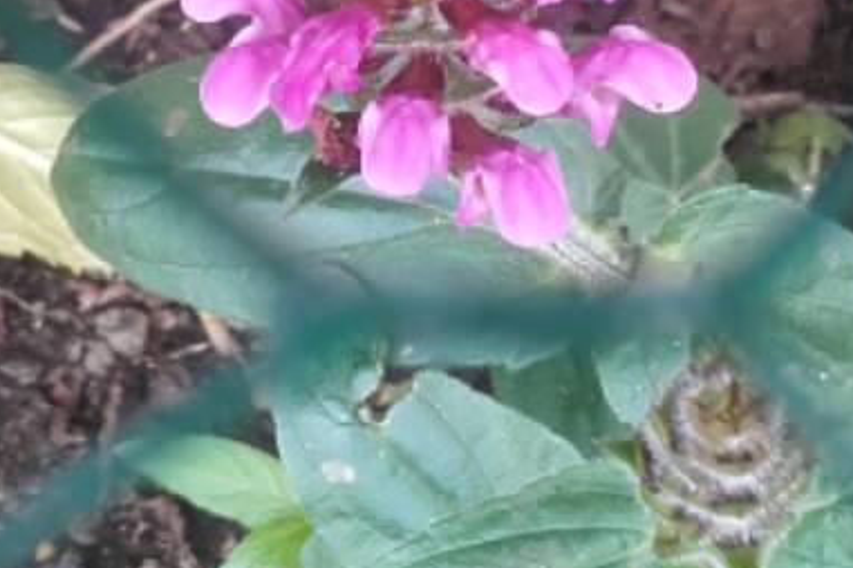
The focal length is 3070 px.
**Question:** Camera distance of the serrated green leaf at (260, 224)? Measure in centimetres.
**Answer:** It's roughly 30.7 cm from the lens.

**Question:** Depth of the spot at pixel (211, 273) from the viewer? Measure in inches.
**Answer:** 12.0 in or so.

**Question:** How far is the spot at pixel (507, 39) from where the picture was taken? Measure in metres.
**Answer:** About 0.264 m from the camera.

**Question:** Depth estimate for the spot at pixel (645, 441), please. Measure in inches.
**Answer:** 11.4 in.

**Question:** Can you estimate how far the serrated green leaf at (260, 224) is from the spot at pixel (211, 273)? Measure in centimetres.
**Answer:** About 0.7 cm.

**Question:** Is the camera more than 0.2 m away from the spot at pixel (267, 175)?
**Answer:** yes

